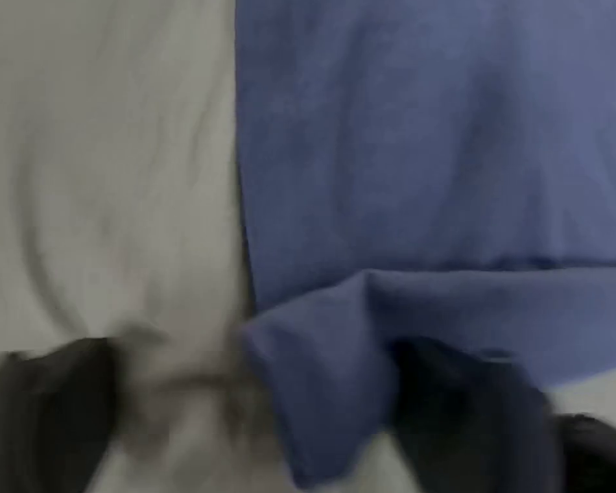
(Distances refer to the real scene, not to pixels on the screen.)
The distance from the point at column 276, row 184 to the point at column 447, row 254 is 59 mm.
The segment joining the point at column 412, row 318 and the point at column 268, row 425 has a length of 54 mm.
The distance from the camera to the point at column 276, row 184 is 112 mm.
